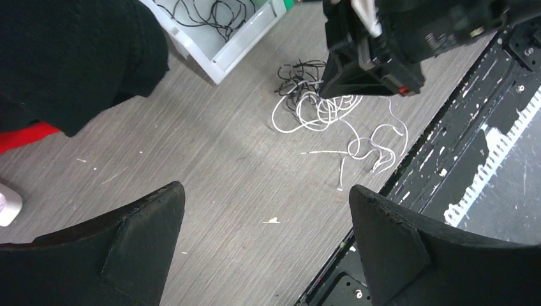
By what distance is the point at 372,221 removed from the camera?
0.375ft

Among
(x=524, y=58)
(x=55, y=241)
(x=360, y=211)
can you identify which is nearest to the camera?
(x=55, y=241)

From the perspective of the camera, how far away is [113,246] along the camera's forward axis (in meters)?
0.082

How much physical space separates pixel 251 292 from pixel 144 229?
1.036 ft

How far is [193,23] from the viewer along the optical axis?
32.9 centimetres

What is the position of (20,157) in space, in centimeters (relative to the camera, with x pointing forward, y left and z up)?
(31.2, 28.5, -0.4)

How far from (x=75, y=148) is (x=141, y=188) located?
88 millimetres

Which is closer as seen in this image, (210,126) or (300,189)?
(210,126)

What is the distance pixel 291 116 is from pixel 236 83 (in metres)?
0.083

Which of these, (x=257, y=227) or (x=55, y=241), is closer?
(x=55, y=241)

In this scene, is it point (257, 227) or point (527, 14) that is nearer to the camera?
point (527, 14)

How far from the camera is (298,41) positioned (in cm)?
35.7

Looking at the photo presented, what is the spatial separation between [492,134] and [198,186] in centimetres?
44.3

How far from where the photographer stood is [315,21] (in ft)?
1.179

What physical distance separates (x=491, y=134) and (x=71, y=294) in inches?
20.76

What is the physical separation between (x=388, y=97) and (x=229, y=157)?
23.6cm

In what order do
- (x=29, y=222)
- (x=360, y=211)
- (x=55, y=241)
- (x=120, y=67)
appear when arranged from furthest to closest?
1. (x=29, y=222)
2. (x=360, y=211)
3. (x=120, y=67)
4. (x=55, y=241)

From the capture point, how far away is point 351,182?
1.267 ft

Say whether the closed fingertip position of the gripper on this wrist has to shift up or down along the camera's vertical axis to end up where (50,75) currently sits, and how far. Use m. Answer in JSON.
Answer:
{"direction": "up", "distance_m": 0.042}

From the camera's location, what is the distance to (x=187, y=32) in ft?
1.077

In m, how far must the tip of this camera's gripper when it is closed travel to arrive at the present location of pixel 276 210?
0.228

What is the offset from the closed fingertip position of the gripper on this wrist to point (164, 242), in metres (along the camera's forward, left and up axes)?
(-0.029, 0.044, -0.021)

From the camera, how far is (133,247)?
0.094m

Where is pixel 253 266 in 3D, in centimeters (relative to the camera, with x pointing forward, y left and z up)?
(37.1, 2.2, -15.1)

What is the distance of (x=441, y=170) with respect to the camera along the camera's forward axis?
1.341ft

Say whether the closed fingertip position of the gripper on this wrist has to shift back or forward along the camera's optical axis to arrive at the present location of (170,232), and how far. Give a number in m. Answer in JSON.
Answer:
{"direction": "back", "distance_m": 0.022}

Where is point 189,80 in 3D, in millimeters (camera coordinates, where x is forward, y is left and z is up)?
(338, 99, 91)
